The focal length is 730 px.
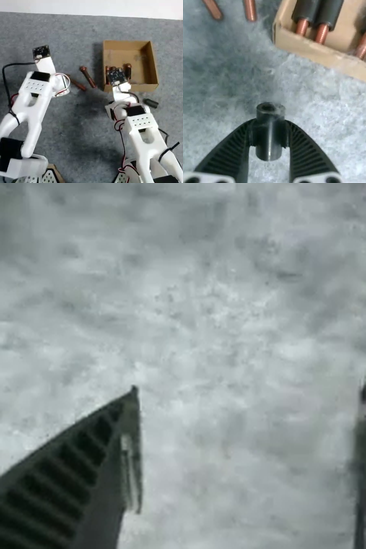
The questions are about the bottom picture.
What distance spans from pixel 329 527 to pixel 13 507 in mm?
103

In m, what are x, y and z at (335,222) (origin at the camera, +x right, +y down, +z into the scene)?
(0.036, -0.034, 0.170)

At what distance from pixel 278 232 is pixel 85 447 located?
7.6cm

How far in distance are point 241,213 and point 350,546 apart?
8.7cm

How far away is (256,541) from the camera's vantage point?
0.184 meters

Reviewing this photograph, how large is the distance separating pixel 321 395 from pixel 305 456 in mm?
16

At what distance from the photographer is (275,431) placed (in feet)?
0.585

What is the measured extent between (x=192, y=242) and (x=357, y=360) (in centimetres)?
4.9

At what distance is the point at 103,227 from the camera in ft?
0.542

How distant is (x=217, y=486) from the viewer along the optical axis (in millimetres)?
180

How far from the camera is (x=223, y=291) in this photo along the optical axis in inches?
6.71

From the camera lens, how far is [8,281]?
0.542 ft

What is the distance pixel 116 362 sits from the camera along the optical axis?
0.562 ft

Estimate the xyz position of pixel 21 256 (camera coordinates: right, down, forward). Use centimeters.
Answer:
(-3.7, -2.5, 16.5)

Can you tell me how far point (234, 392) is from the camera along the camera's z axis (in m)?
0.176

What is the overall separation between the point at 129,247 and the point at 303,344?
0.155 ft

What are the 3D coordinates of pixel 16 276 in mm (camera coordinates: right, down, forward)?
(-38, -20, 165)

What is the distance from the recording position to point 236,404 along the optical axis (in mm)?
176
